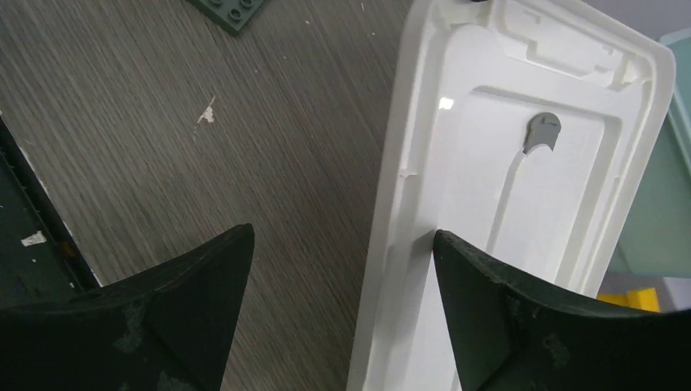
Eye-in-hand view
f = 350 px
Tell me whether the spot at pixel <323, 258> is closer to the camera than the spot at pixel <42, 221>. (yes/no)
no
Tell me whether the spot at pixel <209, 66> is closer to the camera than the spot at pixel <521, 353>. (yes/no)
no
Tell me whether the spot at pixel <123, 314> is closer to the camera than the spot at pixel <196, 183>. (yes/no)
yes
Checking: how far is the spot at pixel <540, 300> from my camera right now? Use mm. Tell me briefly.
Approximately 73 millimetres.
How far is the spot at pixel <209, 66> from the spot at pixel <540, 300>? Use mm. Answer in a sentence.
I get 249 millimetres.
